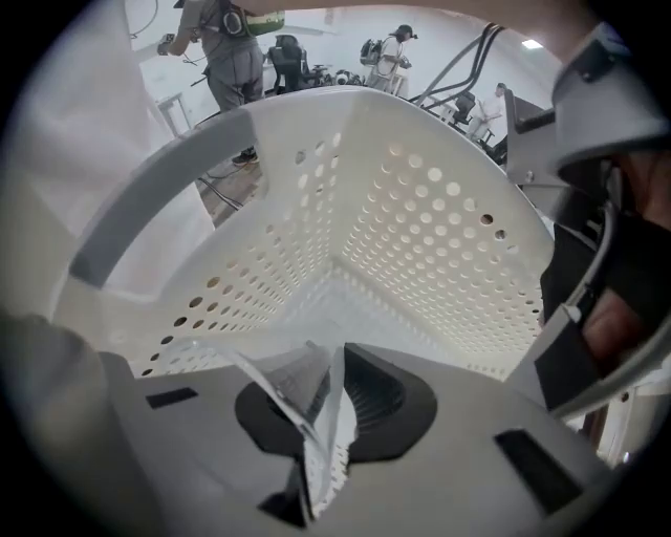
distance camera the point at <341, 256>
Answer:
24.2 cm from the camera.
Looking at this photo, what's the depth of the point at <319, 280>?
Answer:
The depth is 23.9 cm.
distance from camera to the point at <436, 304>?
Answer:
It's roughly 18.1 cm from the lens.
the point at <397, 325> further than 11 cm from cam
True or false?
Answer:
True
